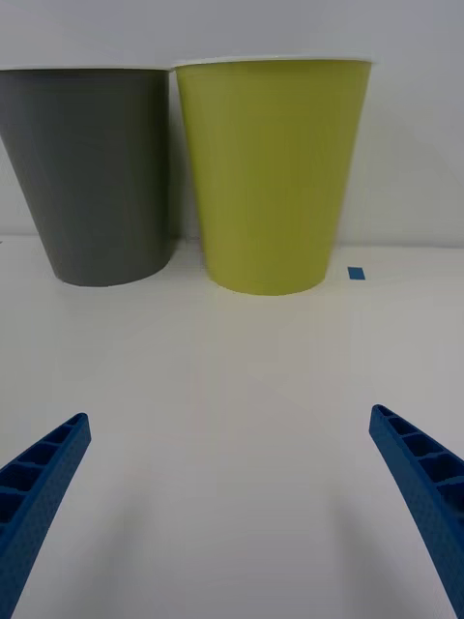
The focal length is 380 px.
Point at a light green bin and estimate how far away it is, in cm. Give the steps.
Pixel: (272, 175)
Edges: (273, 60), (273, 295)
Apparent span = 295 − 60 = 235 px
Actual span ≈ 22.7 cm
Depth = focal length × actual span / apparent span = 380 × 22.7 / 235 = 36.7 cm
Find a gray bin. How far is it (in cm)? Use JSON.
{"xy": [92, 175], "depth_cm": 38.9}
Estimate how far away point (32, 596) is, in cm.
18.0
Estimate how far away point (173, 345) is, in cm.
35.5
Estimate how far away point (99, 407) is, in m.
0.286
